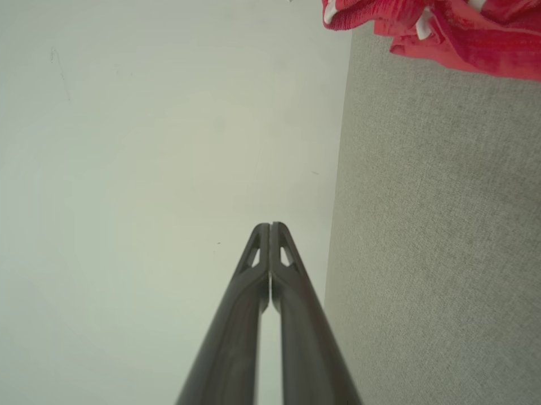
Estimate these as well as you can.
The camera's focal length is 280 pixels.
Operator: How far off is the spot at (x=127, y=270) from whoever took this picture, in cm? Use a full sentence.
Robot: The z-distance from the camera to the spot at (x=127, y=270) is 75.7cm.
Operator: How far back from the lens is the spot at (x=19, y=224), in cm? Use a full sentence.
Robot: Along the camera's viewing axis, the spot at (x=19, y=224) is 68.8cm out.
Operator: quick q: the spot at (x=76, y=79) under 80cm from the cam? Answer yes or no.
Robot: Yes.
Operator: What distance is the spot at (x=163, y=125) from the camera at, in cm? Tell me briefly.
Robot: Measured from the camera, the spot at (x=163, y=125) is 57.8cm away.
Operator: How far is it from the spot at (x=127, y=270) over to the spot at (x=19, y=224), in cm? Use a full sentence.
Robot: From the spot at (x=127, y=270) to the spot at (x=19, y=224) it is 28.1cm.
Operator: I want the depth gap: how far behind the spot at (x=322, y=199) is the spot at (x=169, y=329), in cm? Use a full sentence.
Robot: The depth of the spot at (x=169, y=329) minus the depth of the spot at (x=322, y=199) comes out to 20.4cm.
Operator: Checking: how far is the spot at (x=76, y=79) from the spot at (x=322, y=199), in cm? Use a full sentence.
Robot: The estimated distance from the spot at (x=322, y=199) to the spot at (x=76, y=79) is 56.4cm.
Operator: What is the direct line distance between the spot at (x=169, y=329) and the spot at (x=498, y=217), in cm? Use a full sentence.
Robot: Measured point to point, the spot at (x=169, y=329) and the spot at (x=498, y=217) are 91.9cm apart.
